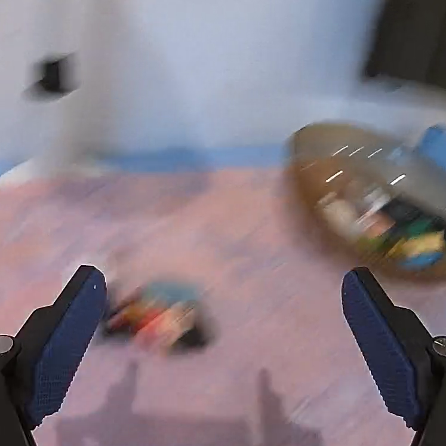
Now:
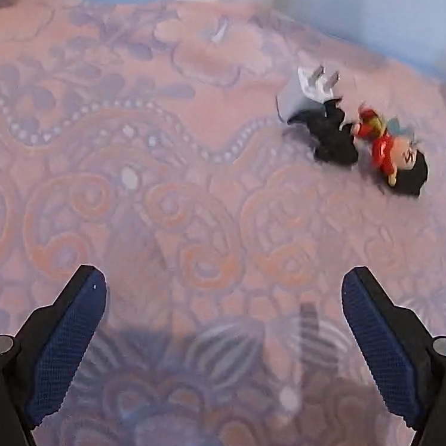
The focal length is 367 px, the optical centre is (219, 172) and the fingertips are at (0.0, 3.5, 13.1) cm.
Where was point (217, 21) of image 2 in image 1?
[19, 211]
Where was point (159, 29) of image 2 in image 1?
out of view
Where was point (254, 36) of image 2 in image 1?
[47, 221]
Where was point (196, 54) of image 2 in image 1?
[1, 255]
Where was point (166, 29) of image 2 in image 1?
out of view
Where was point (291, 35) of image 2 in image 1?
[89, 200]
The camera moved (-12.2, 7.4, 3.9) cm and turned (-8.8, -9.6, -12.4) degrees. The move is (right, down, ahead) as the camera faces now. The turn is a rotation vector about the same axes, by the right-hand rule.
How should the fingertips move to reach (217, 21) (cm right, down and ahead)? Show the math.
Match in image 1: (19, 211)
Lens distortion: too large to triangulate
Depth by eye: about 27.4 cm
Right of the camera: about -0.2 cm
Down from the camera: about -11.9 cm
From the fingertips = (right, down, depth) - fingertips = (-0.2, -11.9, 27.4) - (0.0, 3.5, 13.1) = (-0.2, -15.4, 14.3) cm
If I closed now, would that point be between the fingertips? no
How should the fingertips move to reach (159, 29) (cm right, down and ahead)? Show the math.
Match in image 1: out of view, so can't triangulate
Depth by eye: about 24.9 cm
Right of the camera: about -4.4 cm
Down from the camera: about -10.3 cm
From the fingertips = (right, down, depth) - fingertips = (-4.4, -10.3, 24.9) - (0.0, 3.5, 13.1) = (-4.4, -13.8, 11.8) cm
If I closed now, would that point be between the fingertips? no
